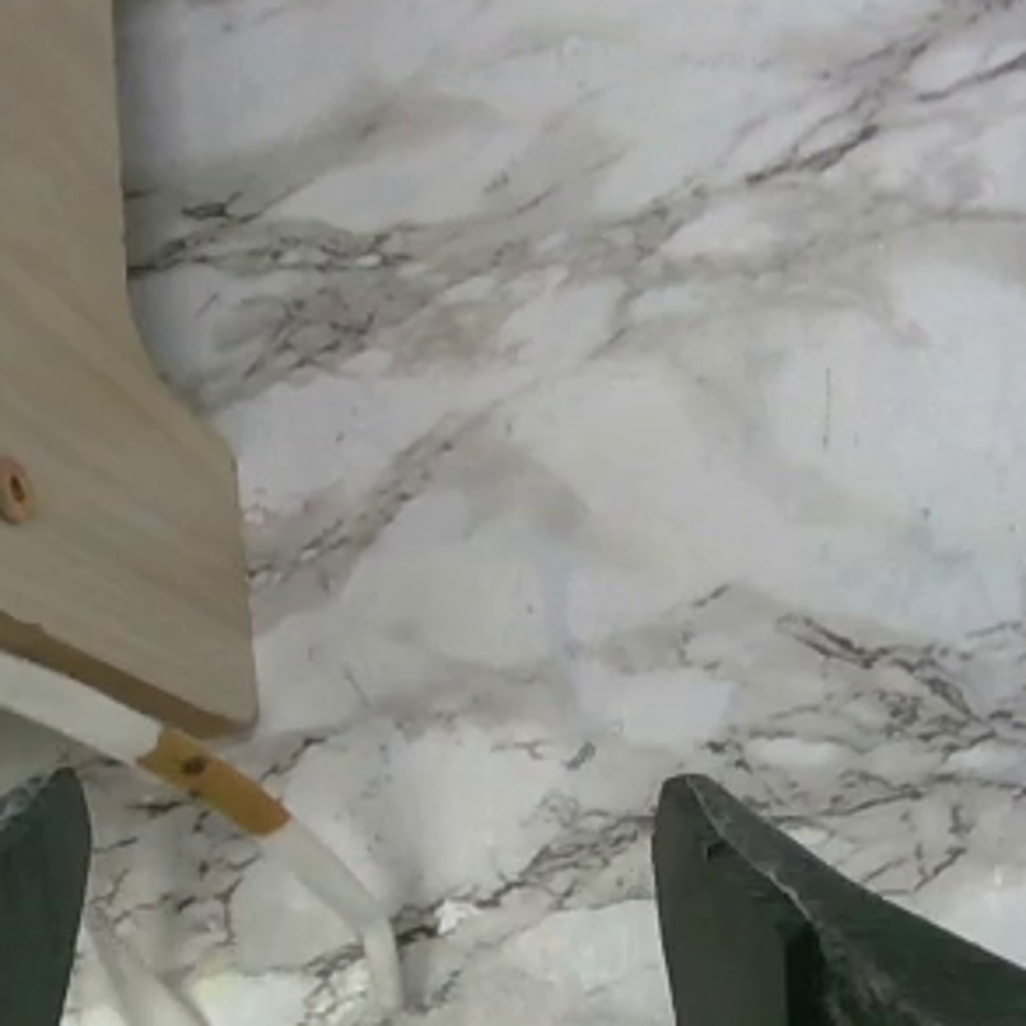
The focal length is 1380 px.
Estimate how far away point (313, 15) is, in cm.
37.6
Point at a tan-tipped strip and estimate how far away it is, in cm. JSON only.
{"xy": [183, 761], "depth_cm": 26.0}
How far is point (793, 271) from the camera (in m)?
0.307
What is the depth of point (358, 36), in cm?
36.9
